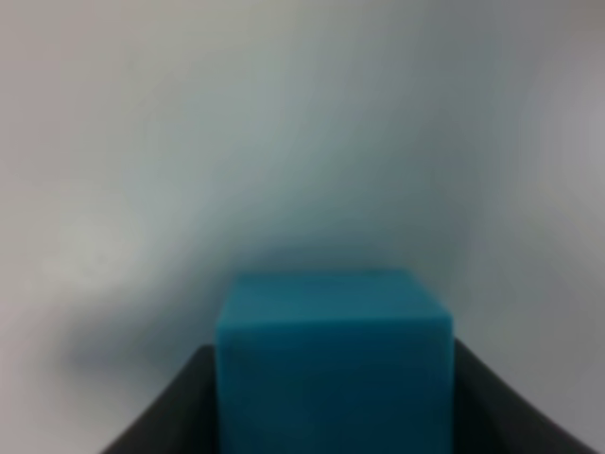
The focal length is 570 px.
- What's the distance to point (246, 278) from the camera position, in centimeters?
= 13.5
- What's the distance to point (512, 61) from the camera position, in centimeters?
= 13.5
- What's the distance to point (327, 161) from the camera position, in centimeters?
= 13.4
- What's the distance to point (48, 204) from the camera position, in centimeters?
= 13.2
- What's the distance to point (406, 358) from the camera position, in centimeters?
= 10.5
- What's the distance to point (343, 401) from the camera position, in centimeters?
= 10.4
